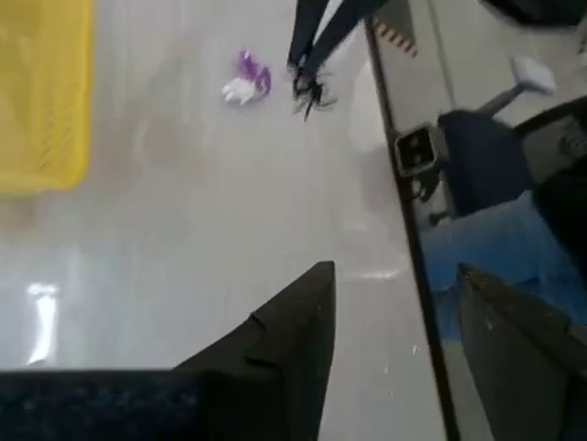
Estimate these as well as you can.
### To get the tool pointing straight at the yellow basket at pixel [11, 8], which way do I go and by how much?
Shift it 20.1 cm to the left and 7.8 cm up.

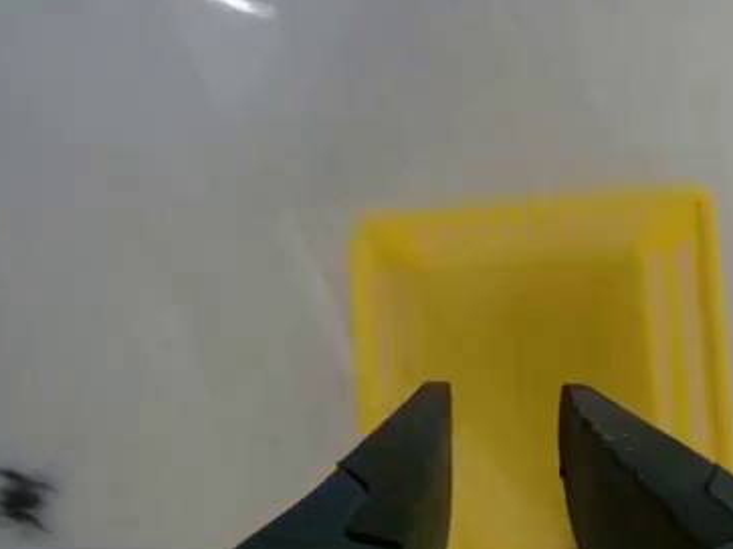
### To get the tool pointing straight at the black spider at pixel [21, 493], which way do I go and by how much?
Shift it 19.2 cm to the left and 11.0 cm down.

